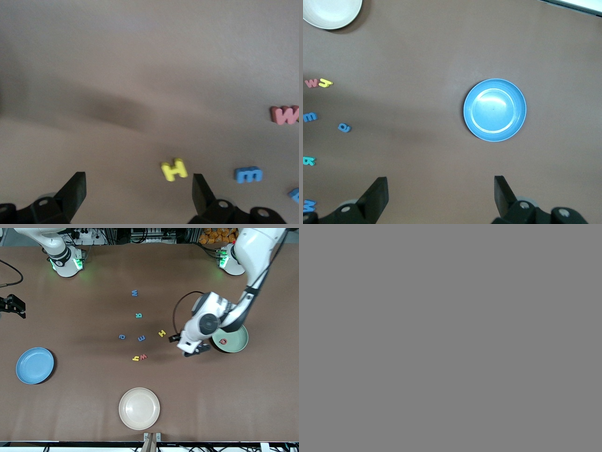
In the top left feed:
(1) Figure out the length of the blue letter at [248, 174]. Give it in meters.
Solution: 0.040 m
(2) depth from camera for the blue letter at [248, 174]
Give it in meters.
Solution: 0.271 m
